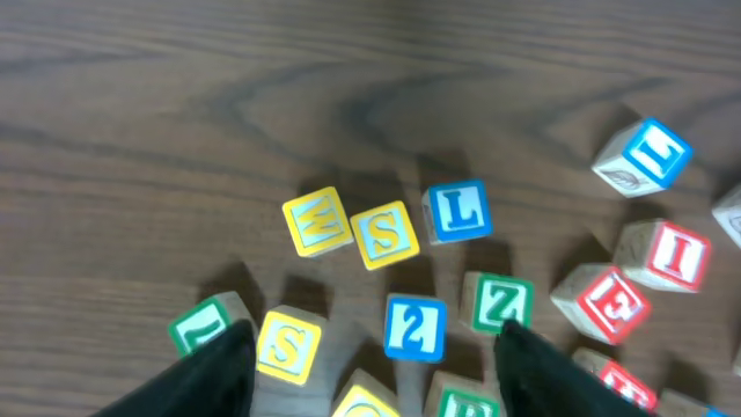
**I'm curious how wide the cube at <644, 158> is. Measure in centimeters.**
4.2 centimetres

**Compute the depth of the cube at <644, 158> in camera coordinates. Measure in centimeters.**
20.6 centimetres

